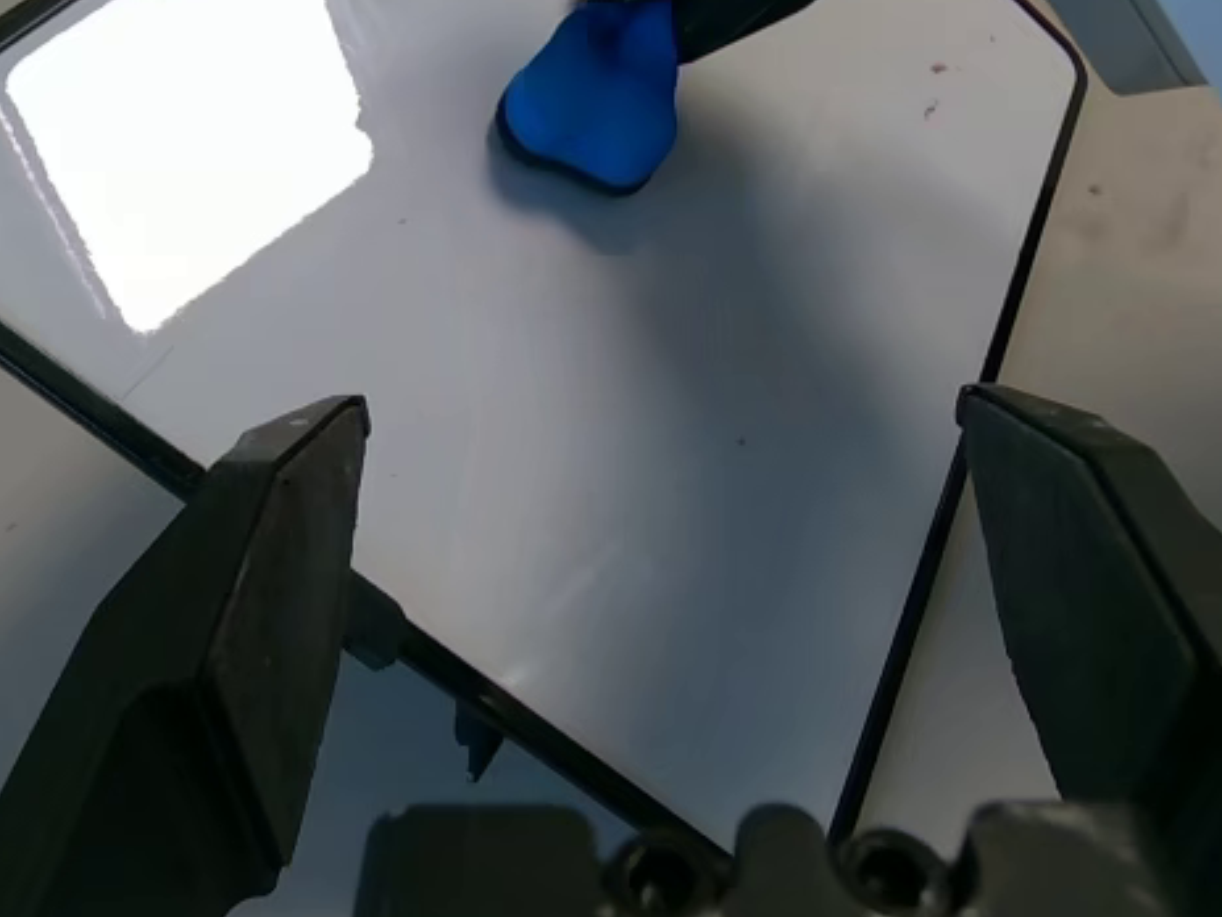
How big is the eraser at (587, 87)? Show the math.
Physical size: about 4.0 cm
Opposite edges: (587, 3), (587, 185)
Apparent size = 185 - 3 = 182 px
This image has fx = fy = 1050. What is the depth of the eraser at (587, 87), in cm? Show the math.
Depth = focal length * physical size / apparent size = 1050 * 4.0 / 182 = 23.1 cm
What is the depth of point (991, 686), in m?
0.204
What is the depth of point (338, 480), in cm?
11.3
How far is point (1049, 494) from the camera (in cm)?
10.0
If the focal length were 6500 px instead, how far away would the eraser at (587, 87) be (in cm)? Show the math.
Depth = focal length * physical size / apparent size = 6500 * 4.0 / 182 = 142.9 cm
